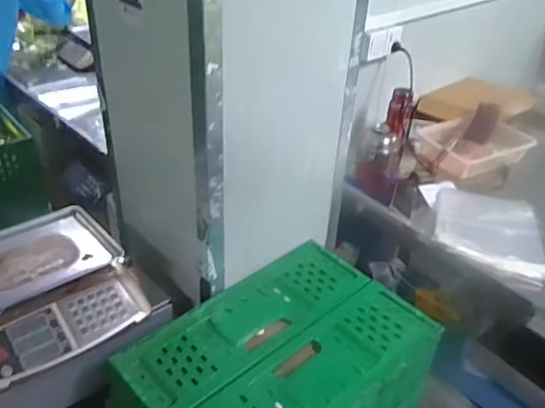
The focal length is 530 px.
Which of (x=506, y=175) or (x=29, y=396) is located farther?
(x=506, y=175)

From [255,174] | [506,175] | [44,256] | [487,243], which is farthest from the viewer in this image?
[506,175]

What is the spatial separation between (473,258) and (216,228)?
2.424 feet

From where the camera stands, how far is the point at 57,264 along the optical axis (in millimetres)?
1102

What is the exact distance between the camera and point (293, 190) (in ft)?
4.334

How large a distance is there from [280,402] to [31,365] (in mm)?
480

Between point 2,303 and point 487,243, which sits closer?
point 2,303

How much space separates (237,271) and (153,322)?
287mm

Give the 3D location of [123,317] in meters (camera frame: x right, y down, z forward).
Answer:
(-0.311, 0.237, 1.087)

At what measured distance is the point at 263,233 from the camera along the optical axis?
1.351 metres

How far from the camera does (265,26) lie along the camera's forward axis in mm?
1015

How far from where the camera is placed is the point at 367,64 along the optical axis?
1.958 m

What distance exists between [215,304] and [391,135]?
960 mm

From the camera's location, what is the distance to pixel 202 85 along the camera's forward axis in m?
0.931

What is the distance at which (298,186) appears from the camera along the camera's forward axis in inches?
52.09

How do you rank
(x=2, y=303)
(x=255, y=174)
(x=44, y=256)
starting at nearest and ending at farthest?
1. (x=2, y=303)
2. (x=44, y=256)
3. (x=255, y=174)

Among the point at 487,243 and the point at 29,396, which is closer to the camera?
the point at 29,396

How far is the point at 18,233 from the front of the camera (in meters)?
1.206

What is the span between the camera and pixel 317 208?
54.73 inches

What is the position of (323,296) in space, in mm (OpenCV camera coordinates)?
(119, 218, 1242)

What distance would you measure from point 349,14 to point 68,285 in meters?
0.809

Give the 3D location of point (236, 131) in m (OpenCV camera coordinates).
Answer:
(-0.076, -0.152, 1.121)

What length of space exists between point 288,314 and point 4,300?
592mm
